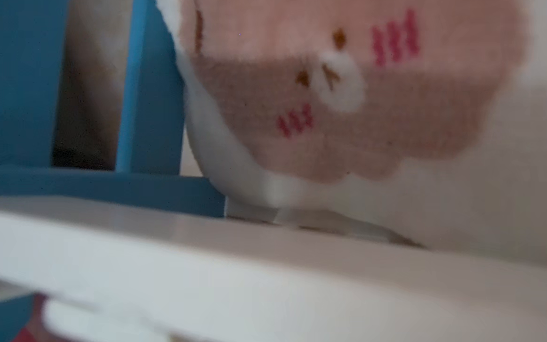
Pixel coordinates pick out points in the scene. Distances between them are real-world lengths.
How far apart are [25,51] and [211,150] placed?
4.6 cm

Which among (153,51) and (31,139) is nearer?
(31,139)

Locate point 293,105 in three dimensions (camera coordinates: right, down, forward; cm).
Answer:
(0.6, -1.5, 7.6)

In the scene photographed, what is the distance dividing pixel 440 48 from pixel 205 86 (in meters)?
0.063

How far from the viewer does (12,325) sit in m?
0.074

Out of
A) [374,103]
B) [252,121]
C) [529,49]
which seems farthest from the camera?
[252,121]

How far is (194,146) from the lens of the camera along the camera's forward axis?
0.353ft

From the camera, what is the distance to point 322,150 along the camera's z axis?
0.077m

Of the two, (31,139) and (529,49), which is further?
(31,139)

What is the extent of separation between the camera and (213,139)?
0.325 ft

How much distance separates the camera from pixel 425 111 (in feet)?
0.184

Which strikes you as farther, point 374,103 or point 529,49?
point 374,103

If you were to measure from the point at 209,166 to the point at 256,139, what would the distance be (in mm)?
24

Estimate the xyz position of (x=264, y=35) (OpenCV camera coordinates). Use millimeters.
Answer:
(-1, -29, 75)

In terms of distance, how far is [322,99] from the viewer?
2.77 inches

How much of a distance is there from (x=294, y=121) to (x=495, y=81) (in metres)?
0.044

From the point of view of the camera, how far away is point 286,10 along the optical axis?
70 millimetres

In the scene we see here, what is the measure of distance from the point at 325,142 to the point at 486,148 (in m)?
0.035

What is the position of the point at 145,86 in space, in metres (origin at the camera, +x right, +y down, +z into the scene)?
(-0.035, -0.022, 0.097)

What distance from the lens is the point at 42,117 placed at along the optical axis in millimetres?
75

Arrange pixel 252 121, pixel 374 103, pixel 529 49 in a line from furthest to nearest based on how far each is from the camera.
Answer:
pixel 252 121 → pixel 374 103 → pixel 529 49

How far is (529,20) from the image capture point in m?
0.042

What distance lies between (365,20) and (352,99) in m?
0.014
